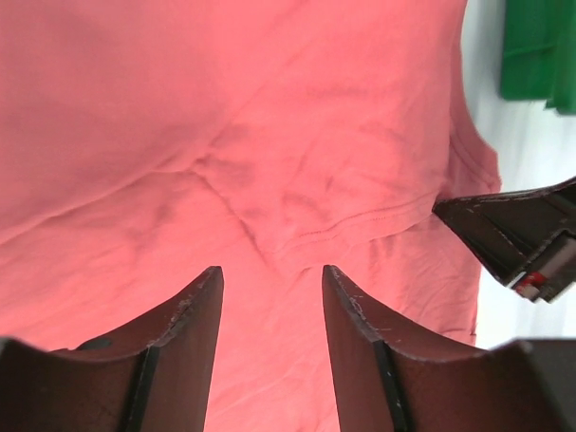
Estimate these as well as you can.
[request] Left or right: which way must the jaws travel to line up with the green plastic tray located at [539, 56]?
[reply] Right!
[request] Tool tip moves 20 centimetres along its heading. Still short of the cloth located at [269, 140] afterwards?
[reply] no
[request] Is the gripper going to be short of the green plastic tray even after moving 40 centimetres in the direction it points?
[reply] no
